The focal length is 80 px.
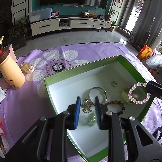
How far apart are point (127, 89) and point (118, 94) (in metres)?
0.04

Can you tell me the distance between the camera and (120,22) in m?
1.84

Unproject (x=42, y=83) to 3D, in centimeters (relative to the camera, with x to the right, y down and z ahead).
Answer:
(-12.8, 0.9, 23.2)

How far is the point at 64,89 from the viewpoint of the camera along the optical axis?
0.23 meters

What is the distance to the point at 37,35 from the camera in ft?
3.98

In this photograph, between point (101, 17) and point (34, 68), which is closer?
point (34, 68)

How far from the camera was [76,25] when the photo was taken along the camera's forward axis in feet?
4.54

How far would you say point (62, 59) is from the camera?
305mm

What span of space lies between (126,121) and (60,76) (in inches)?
6.47

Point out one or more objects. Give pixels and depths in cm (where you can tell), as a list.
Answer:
- silver bangle [97,95]
- pink bead bracelet [139,93]
- green box [82,66]: 19.6 cm
- gold ornament [87,106]: 11.3 cm

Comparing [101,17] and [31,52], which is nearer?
[31,52]

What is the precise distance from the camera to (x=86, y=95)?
0.23m

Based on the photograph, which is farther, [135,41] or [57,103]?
[135,41]

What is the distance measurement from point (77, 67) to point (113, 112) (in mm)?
166

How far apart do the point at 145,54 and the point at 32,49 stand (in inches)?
79.68

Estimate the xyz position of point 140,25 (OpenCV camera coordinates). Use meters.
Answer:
(1.585, -1.528, 1.162)

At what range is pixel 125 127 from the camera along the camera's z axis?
6.0 cm

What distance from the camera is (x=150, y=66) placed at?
0.81 metres
